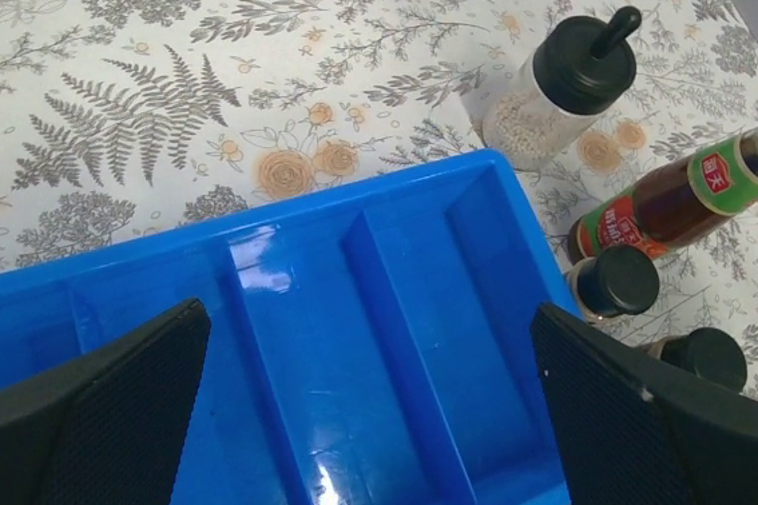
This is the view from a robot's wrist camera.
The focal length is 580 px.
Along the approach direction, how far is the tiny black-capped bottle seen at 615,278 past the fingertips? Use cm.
10.7 cm ahead.
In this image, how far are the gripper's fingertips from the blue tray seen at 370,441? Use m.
Something like 0.237 m.
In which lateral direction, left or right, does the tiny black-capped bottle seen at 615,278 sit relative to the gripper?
Confirmed: right.
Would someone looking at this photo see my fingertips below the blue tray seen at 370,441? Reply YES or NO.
NO.
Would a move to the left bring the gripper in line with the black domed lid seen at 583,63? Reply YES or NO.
NO
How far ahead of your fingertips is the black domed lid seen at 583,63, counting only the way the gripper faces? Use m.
The black domed lid seen at 583,63: 0.234 m.
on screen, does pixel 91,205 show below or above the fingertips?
Pixel 91,205 appears above the fingertips in the image.
